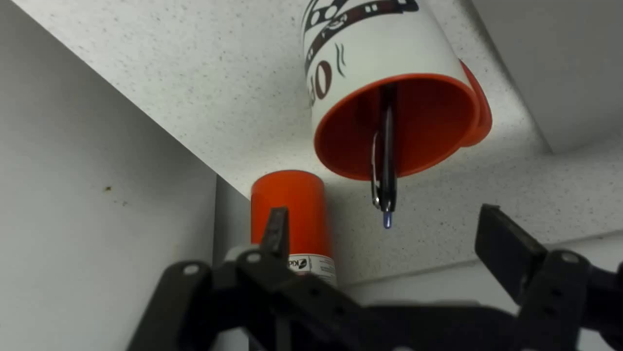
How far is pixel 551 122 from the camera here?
0.315m

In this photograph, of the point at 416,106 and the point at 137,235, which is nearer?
the point at 416,106

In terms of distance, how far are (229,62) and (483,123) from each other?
0.171 metres

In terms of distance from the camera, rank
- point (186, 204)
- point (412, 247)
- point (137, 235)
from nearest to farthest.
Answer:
point (137, 235), point (412, 247), point (186, 204)

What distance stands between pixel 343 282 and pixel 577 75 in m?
0.278

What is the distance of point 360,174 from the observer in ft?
0.690

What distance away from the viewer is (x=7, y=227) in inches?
9.23

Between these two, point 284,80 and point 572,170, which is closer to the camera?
point 284,80

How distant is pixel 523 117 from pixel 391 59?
23.3 centimetres

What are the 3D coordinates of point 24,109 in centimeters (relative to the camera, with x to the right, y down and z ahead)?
(-20.8, -4.9, 25.7)

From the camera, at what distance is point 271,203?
1.172 ft

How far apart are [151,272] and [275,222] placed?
0.260m

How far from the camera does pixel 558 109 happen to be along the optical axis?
30.0 centimetres

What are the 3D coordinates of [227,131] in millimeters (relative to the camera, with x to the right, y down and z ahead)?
(-76, -40, 313)

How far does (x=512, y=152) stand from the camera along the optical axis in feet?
1.213

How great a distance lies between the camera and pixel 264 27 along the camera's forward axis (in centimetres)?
23.0

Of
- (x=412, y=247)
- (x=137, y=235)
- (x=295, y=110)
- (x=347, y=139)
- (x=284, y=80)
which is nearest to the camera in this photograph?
(x=347, y=139)

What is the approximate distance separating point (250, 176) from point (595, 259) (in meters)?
0.331

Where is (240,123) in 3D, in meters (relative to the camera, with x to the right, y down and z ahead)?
(-0.063, -0.046, 0.306)

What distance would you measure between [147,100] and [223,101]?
57 mm

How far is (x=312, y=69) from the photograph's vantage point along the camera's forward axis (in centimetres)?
18.6

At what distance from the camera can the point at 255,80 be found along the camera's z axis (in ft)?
0.876
